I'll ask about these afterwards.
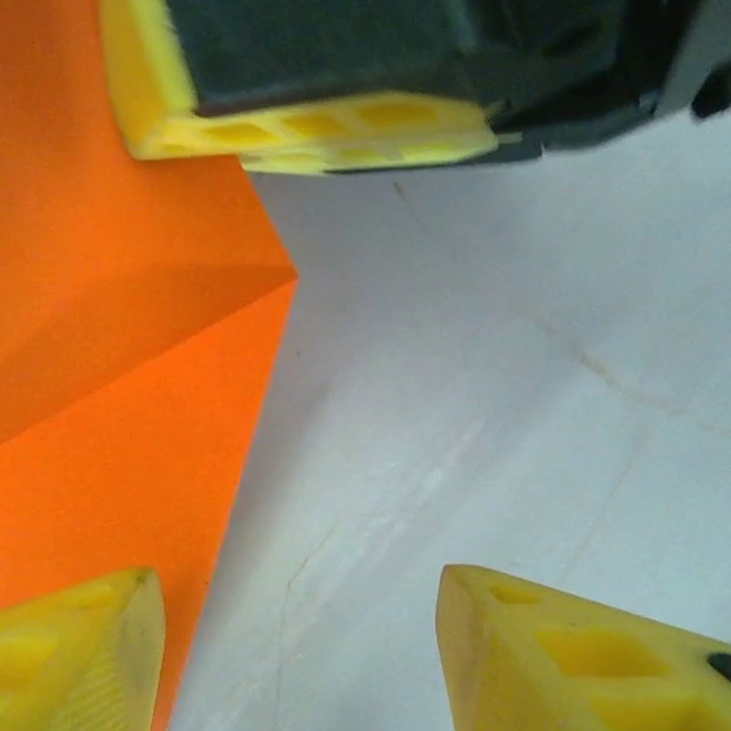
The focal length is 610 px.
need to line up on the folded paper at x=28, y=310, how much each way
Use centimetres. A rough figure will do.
5 left and 3 up
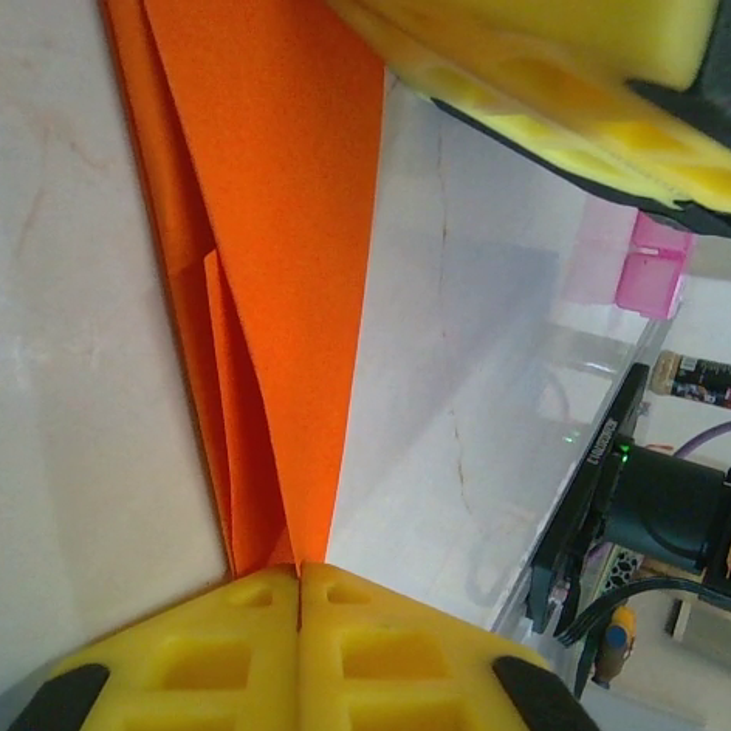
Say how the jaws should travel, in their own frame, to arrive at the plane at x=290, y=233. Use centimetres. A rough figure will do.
0 left, 6 up and 0 forward
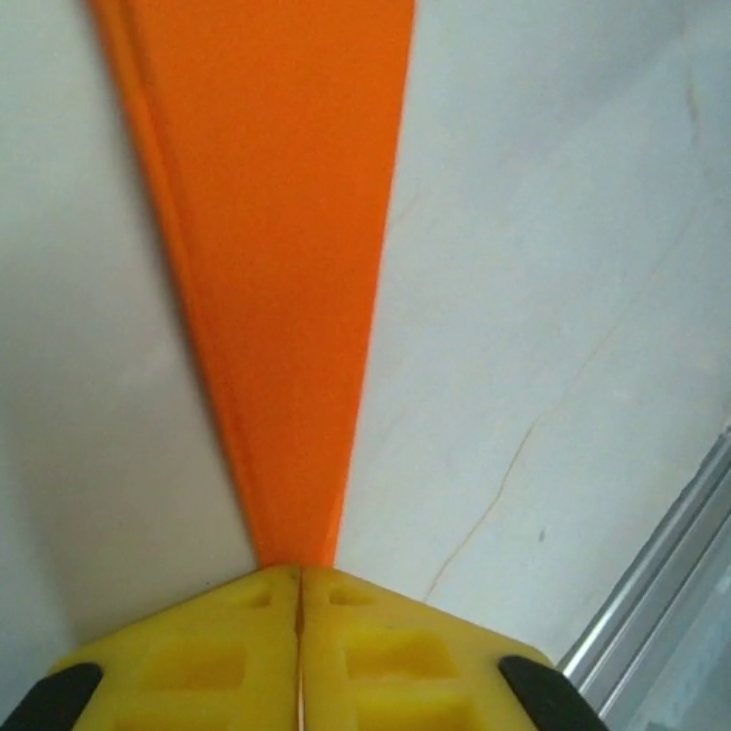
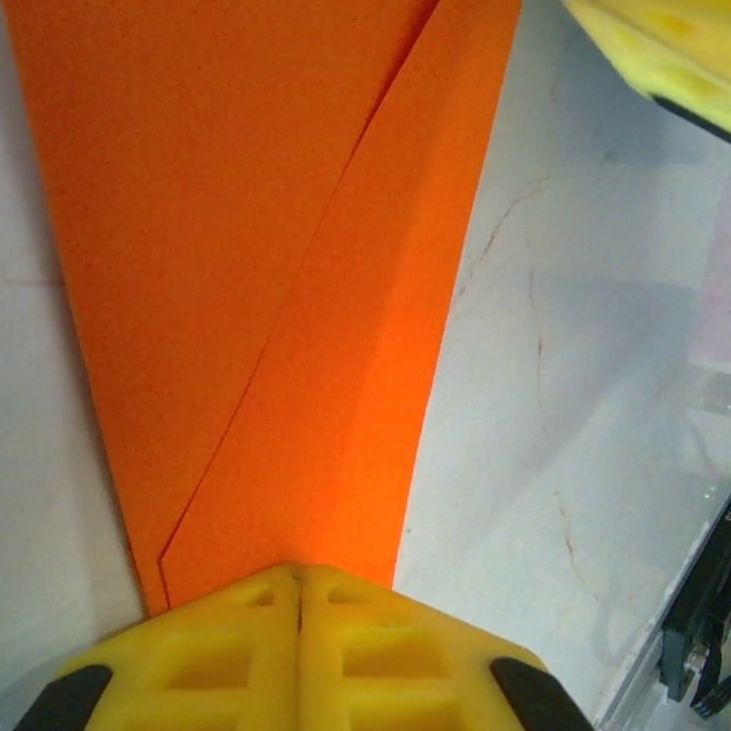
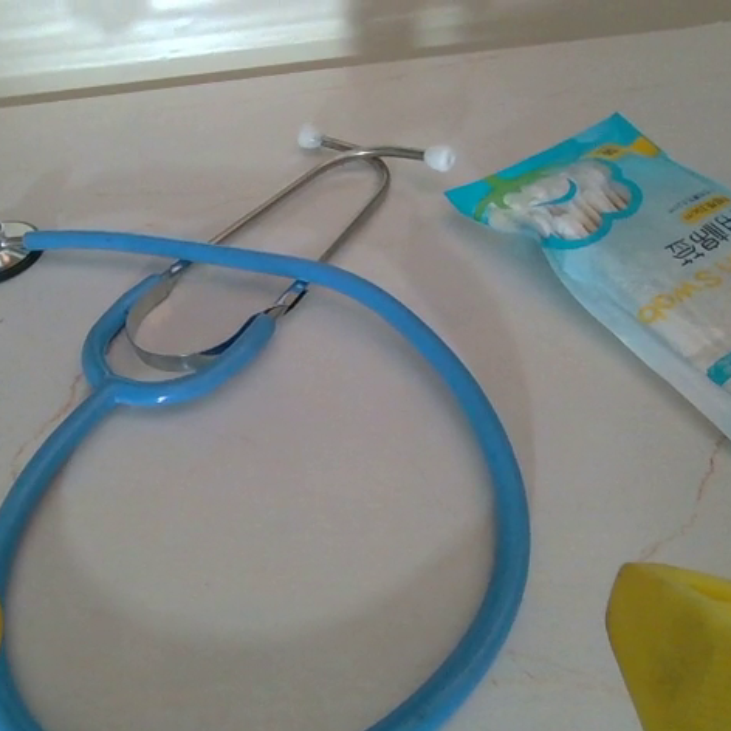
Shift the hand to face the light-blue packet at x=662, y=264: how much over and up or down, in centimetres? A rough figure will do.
13 right and 1 up
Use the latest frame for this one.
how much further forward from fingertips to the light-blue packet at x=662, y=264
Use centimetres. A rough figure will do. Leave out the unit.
15
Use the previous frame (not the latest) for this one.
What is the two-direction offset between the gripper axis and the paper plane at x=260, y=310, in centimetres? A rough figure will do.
1 left and 5 up
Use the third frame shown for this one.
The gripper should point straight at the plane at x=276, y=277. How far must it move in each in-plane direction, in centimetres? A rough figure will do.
0 left and 5 up
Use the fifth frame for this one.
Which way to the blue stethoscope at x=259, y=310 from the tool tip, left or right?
left
